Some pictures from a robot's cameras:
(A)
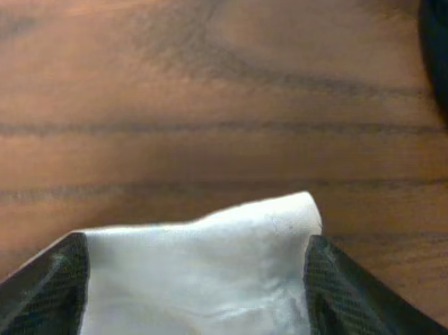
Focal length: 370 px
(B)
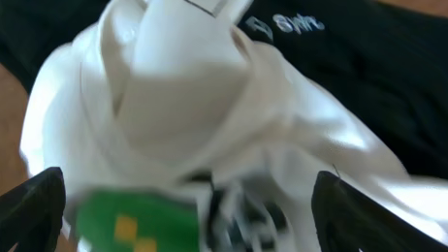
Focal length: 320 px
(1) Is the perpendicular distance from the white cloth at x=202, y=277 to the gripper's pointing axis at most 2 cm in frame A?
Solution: yes
